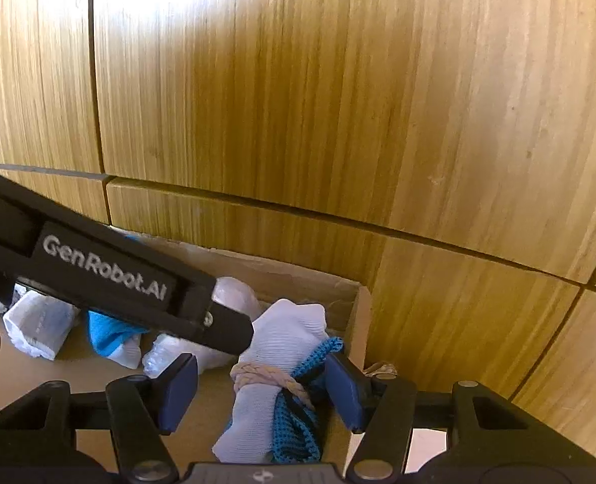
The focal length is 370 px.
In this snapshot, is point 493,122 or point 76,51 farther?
point 76,51

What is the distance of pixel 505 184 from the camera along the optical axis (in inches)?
7.04

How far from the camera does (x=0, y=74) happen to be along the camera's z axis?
0.218m

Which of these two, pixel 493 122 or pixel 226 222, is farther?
pixel 226 222

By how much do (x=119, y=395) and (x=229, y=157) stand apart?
0.165 m

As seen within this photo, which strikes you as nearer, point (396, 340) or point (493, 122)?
point (493, 122)

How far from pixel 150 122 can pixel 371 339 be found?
8.07 inches

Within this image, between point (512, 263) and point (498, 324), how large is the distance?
4.6 centimetres

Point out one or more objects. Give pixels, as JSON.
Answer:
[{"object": "braided beige band", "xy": [270, 379]}, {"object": "cardboard box", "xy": [358, 328]}]

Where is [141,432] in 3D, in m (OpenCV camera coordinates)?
(-0.031, 0.038, 0.064)

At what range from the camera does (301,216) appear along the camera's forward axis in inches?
8.94

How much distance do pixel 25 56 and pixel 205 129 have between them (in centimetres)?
16.3

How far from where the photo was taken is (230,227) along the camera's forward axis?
0.244 meters

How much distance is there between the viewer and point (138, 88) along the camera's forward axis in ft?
0.697

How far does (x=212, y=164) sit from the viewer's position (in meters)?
0.225

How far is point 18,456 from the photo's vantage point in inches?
1.76

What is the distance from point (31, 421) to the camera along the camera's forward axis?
6.3 centimetres

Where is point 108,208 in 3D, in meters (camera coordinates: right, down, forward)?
(-0.141, -0.027, 0.262)
